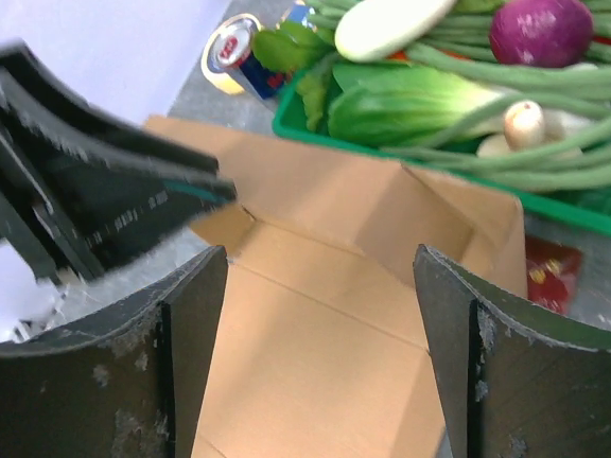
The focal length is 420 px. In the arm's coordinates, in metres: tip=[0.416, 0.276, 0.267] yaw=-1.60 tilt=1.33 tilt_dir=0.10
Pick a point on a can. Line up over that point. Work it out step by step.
Can: at (231, 47)
Spot straight below the gripper: (460, 329)
Offset right in the image ≈ -0.162 m
Offset up in the image ≈ 0.274 m
Image right, in the arm's axes = (cos(yaw), sin(yaw)) = (cos(-1.60), sin(-1.60)) = (-0.029, -1.000)
Image up, in the arm's axes = (-sin(yaw), cos(yaw)) = (1.000, -0.029)
Move = offset right * image right + offset up * image up = -0.162 * (-0.029, -1.000) + 0.274 * (1.000, -0.029) = (0.279, 0.154) m
New position = tip + move = (0.416, 0.276) + (0.279, 0.154) = (0.695, 0.430) m
Length of the move = sqrt(0.279^2 + 0.154^2) = 0.319 m
Already lined up (within 0.02 m)? 0.319 >= 0.02, so no
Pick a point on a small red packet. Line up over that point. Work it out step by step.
Small red packet: at (554, 264)
Spot straight below the gripper: (460, 329)
Offset right in the image ≈ 0.082 m
Offset up in the image ≈ 0.044 m
Image right, in the arm's axes = (cos(yaw), sin(yaw)) = (cos(-1.60), sin(-1.60)) = (-0.029, -1.000)
Image up, in the arm's axes = (-sin(yaw), cos(yaw)) = (1.000, -0.029)
Move = offset right * image right + offset up * image up = 0.082 * (-0.029, -1.000) + 0.044 * (1.000, -0.029) = (0.042, -0.083) m
New position = tip + move = (0.416, 0.276) + (0.042, -0.083) = (0.458, 0.193) m
Length of the move = sqrt(0.042^2 + (-0.083)^2) = 0.093 m
Already lined up (within 0.02 m)? 0.093 >= 0.02, so no
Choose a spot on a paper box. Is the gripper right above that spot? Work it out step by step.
Paper box: at (320, 372)
Spot straight below the gripper: (460, 329)
Offset right in the image ≈ -0.137 m
Offset up in the image ≈ -0.031 m
Image right, in the arm's axes = (cos(yaw), sin(yaw)) = (cos(-1.60), sin(-1.60)) = (-0.029, -1.000)
Image up, in the arm's axes = (-sin(yaw), cos(yaw)) = (1.000, -0.029)
Move = offset right * image right + offset up * image up = -0.137 * (-0.029, -1.000) + (-0.031) * (1.000, -0.029) = (-0.027, 0.138) m
New position = tip + move = (0.416, 0.276) + (-0.027, 0.138) = (0.389, 0.414) m
Length of the move = sqrt((-0.027)^2 + 0.138^2) = 0.141 m
Lined up (within 0.02 m)? 0.141 >= 0.02, so no
